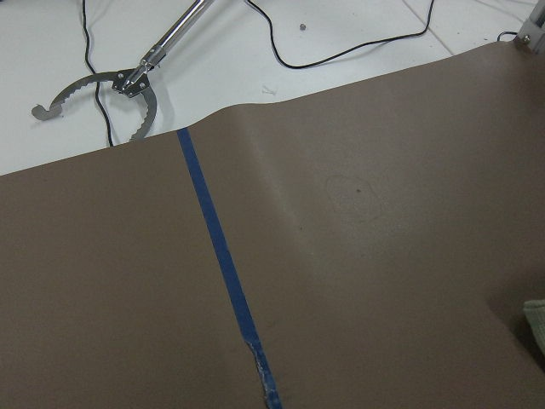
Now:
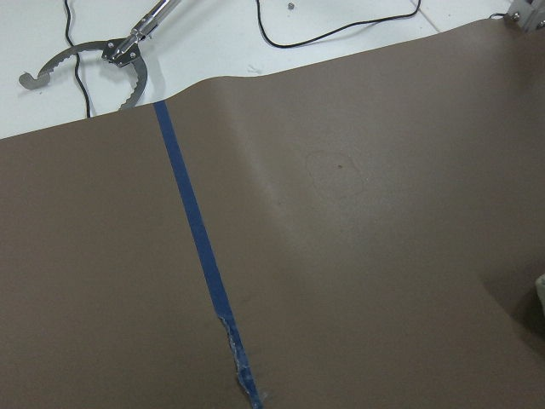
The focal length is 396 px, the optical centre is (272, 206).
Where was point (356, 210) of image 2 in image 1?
[375, 234]
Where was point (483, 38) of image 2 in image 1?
[494, 61]
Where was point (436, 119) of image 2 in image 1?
[451, 143]
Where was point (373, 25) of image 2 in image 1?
[384, 44]
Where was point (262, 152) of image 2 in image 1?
[283, 177]
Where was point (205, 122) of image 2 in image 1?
[227, 148]
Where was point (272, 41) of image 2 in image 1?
[285, 62]
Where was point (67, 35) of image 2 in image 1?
[87, 59]
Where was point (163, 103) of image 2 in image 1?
[186, 130]
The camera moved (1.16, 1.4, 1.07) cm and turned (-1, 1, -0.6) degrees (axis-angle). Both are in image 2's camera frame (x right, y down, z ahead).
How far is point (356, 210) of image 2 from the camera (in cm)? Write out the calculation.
In image 1: (375, 234)
Lens distortion: small
Without the rotation = (375, 234) rotated by (1, -1, 0.6) degrees = (367, 228)
Disparity in y = 228 − 210 = 18 px
Pixels from centre = 228 − 206 = 22 px
Depth = (focal length × move down − pixels from centre × move ahead) ÷ disparity = (396 × 1.4 − 22 × 1.07) ÷ 18 = (554.4 − 23.54) ÷ 18 = 530.86 ÷ 18 = 29.5 cm
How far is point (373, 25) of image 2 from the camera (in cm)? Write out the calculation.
In image 1: (384, 44)
Lens distortion: small
Without the rotation = (384, 44) rotated by (1, -1, 0.6) degrees = (379, 38)
Disparity in y = 38 − 25 = 13 px
Pixels from centre = 38 − 206 = -168 px
Depth = (focal length × move down − pixels from centre × move ahead) ÷ disparity = (396 × 1.4 − (-168) × 1.07) ÷ 13 = (554.4 − (-179.76)) ÷ 13 = 734.16 ÷ 13 = 56.5 cm
